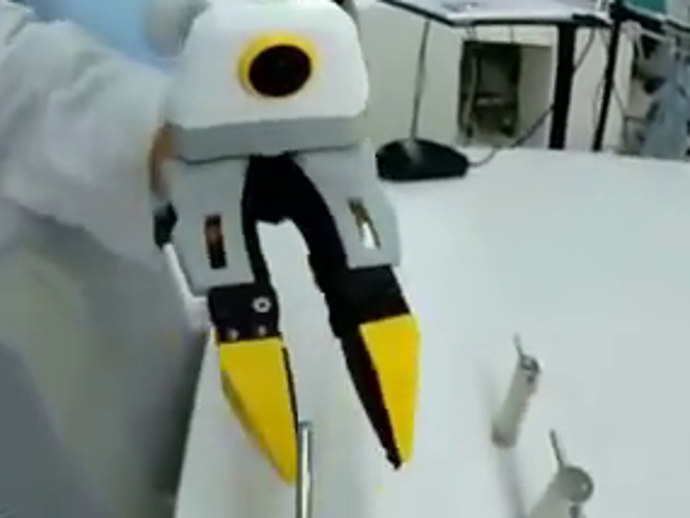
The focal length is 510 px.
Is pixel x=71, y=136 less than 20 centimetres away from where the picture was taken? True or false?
false
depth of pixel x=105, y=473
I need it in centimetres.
approx. 24.9 centimetres
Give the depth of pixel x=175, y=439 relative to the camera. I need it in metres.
approx. 0.307 metres
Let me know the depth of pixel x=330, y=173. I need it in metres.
approx. 0.205 metres
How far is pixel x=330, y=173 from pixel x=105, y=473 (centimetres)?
approx. 20.6 centimetres
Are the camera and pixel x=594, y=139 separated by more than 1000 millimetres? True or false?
true
